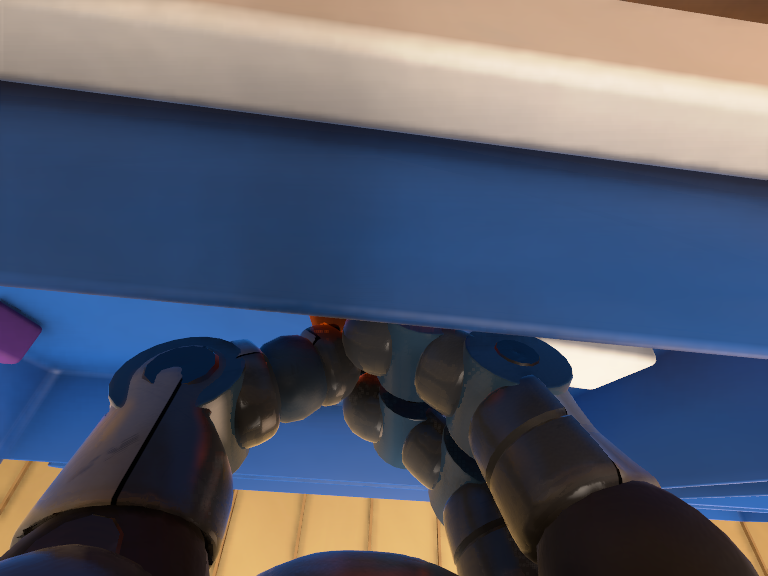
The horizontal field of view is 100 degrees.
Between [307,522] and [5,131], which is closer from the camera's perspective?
[5,131]

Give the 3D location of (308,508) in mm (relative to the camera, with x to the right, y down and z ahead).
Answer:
(-234, 682, 1006)

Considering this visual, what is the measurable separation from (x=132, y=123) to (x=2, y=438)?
0.339 metres

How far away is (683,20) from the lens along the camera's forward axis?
2.47 inches

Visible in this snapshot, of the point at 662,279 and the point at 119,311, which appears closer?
the point at 662,279

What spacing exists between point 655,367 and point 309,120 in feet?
0.770

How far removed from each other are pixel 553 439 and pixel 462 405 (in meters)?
0.024

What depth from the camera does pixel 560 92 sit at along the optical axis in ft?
0.155

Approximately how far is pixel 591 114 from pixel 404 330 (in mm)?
54

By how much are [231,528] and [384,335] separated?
120.7 cm

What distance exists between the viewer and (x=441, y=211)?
0.050 meters

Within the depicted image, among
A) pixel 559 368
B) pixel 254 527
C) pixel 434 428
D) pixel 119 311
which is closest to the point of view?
pixel 559 368

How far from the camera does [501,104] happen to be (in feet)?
0.160

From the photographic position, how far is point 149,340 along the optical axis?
0.723 feet

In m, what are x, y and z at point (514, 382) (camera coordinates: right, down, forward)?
(0.025, 0.018, 0.063)

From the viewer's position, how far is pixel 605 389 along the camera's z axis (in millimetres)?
230

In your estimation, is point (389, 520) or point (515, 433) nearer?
point (515, 433)

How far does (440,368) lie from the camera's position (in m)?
0.075

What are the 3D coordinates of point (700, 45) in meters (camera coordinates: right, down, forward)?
(0.053, -0.041, 0.055)

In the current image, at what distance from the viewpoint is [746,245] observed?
5.3 cm

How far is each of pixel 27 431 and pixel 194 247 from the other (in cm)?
35.1

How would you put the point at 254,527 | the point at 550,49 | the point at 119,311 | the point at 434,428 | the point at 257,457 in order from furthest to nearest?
the point at 254,527
the point at 257,457
the point at 119,311
the point at 434,428
the point at 550,49

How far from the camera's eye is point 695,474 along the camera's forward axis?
16.5cm
